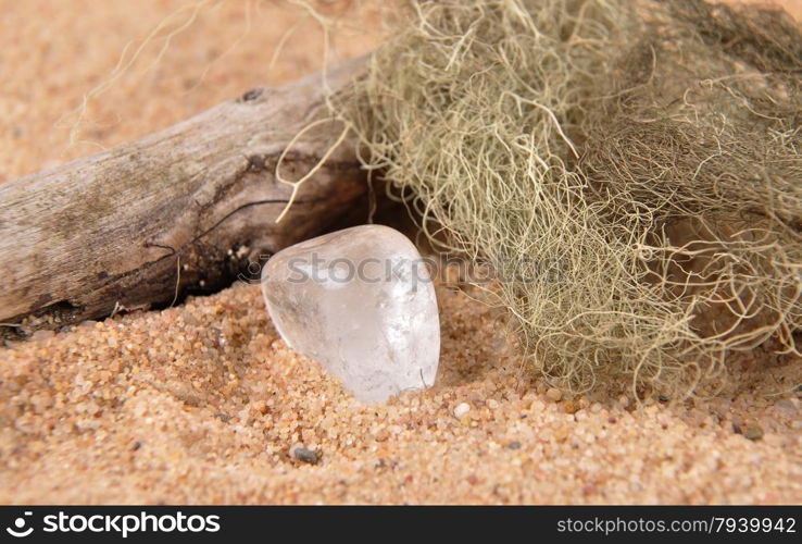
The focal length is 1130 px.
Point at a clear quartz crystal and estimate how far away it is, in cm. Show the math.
Pixel: (358, 308)
Edges: (284, 249), (434, 373)
Span in the image = √((434 − 284)² + (373 − 249)²) = 195 px
Real span ≈ 2.3 cm
Distance from the camera = focal length × real span / span in the image = 1130 × 2.3 / 195 = 13.3 cm
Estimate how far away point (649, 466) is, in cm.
11.7
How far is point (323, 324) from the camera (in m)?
0.134
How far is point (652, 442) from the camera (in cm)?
12.0
